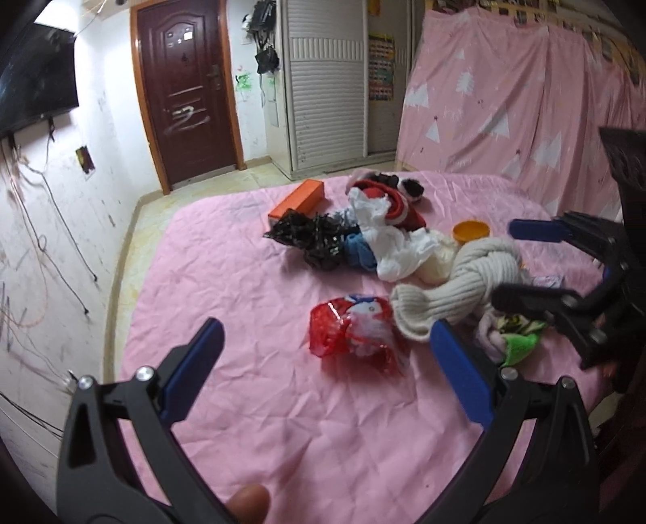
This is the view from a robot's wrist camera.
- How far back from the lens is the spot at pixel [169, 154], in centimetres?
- It's 191.3 cm away.
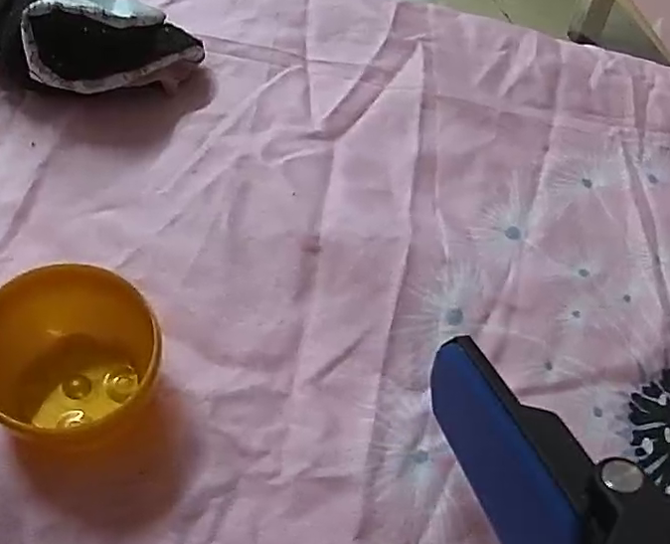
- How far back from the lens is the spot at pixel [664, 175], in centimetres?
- It's 19.7 cm away.
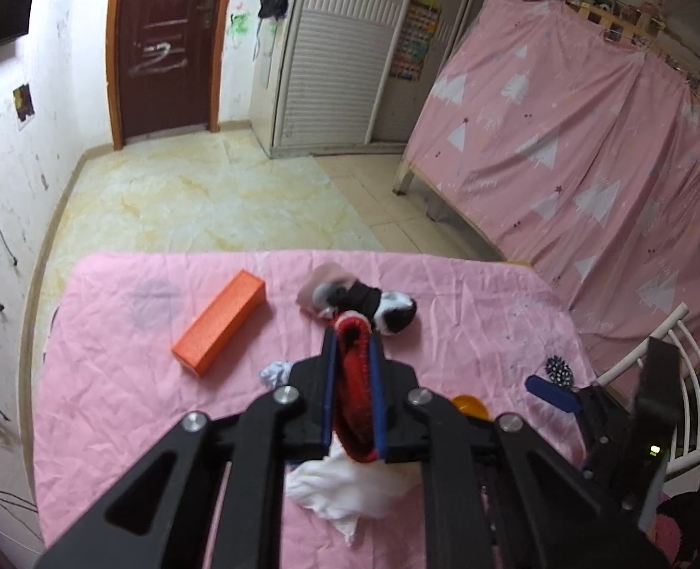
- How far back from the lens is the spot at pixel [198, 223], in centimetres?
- It's 133.1 cm away.
